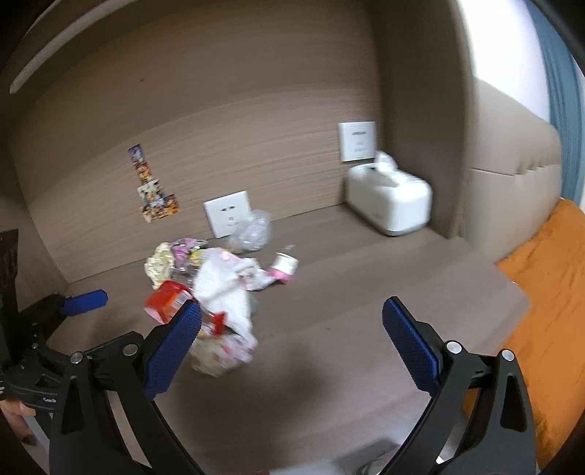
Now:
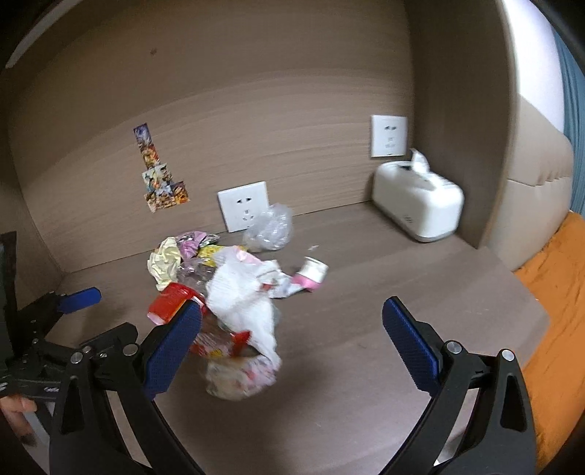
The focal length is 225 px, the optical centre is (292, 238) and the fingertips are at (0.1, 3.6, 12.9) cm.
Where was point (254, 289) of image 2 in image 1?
[233, 280]
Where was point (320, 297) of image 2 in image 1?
[293, 287]
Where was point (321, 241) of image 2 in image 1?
[297, 241]
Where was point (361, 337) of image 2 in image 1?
[328, 321]
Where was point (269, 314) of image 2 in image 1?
[245, 300]
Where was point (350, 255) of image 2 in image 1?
[322, 251]
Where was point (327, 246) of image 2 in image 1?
[303, 245]
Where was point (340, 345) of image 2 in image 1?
[309, 328]
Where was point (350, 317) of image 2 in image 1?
[319, 304]
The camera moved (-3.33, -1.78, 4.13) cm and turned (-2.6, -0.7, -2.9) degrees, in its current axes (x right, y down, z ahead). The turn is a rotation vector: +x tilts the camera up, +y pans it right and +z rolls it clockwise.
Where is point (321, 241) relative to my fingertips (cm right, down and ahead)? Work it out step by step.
In image 1: (297, 241)
Lens distortion: small
Corrected for the turn = (297, 241) rotated by (2.6, 0.7, 2.9) degrees = (300, 231)
Shift in x = 300 - 321 = -21 px
Pixels from centre = 300 - 292 = 8 px
Depth = (focal length * move right - pixels from centre * move ahead) / shift = (225 * (-3.33) - 8 * 4.13) / (-21) = (-749.25 - 33.04) / (-21) = -782.29 / (-21) = 37.3 cm
Right of the camera = (x - centre x) * depth / focal length = (321 - 292) * 37.3 / 225 = 4.8 cm
Down from the camera = (y - centre y) * depth / focal length = (241 - 238) * 37.3 / 225 = 0.5 cm
From the fingertips = (right, down, depth) - fingertips = (4.8, 0.5, 37.3) - (0.1, 3.6, 12.9) = (4.7, -3.1, 24.4) cm
Would the fingertips close on that exact spot? no
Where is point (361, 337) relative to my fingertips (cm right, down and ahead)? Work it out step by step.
In image 1: (328, 321)
Lens distortion: too large to triangulate
Estimated depth ~ 22.1 cm
Right of the camera ~ 7.6 cm
Down from the camera ~ 10.9 cm
From the fingertips = (right, down, depth) - fingertips = (7.6, 10.9, 22.1) - (0.1, 3.6, 12.9) = (7.5, 7.3, 9.2) cm
Would the fingertips close on that exact spot? no
